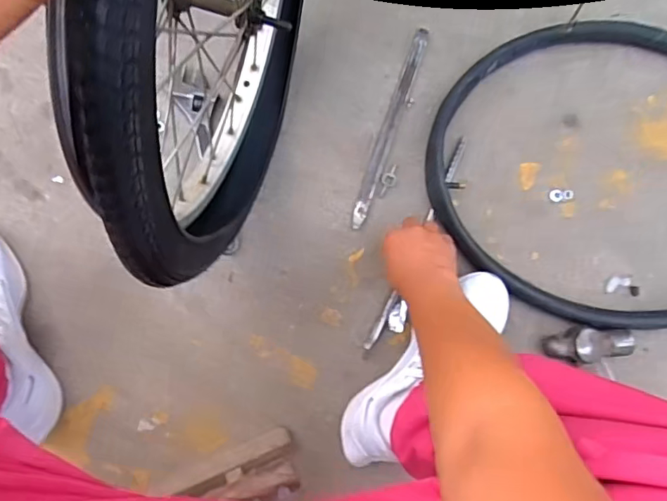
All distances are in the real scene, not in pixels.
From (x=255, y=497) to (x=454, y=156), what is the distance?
1.537 ft

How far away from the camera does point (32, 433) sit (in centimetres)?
58.3

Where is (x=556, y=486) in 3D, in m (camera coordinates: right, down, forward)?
(0.109, 0.116, 0.264)

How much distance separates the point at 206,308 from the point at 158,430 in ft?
0.503

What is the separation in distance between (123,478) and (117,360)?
0.441 ft

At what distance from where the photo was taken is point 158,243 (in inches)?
14.29

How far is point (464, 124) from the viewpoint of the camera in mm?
706

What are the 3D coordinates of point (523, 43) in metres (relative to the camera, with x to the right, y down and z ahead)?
(0.251, -0.273, 0.714)

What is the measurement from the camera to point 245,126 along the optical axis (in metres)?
0.654

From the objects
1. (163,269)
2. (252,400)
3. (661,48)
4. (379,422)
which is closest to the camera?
(163,269)

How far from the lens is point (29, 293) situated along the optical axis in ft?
2.120

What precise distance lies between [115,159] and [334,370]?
0.441 meters

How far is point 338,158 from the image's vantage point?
27.50 inches

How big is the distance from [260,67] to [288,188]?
150mm

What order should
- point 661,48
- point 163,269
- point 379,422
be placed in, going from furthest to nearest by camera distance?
1. point 661,48
2. point 379,422
3. point 163,269

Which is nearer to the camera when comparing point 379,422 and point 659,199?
point 379,422

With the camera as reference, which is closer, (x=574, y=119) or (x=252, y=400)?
(x=252, y=400)

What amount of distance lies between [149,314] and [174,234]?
0.303 meters

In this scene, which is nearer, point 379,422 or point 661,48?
point 379,422

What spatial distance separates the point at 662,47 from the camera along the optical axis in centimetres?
72.0

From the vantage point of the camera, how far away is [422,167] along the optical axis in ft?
2.293

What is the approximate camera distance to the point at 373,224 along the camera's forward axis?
2.255ft

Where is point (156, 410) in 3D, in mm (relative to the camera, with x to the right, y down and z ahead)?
(-212, 192, 646)
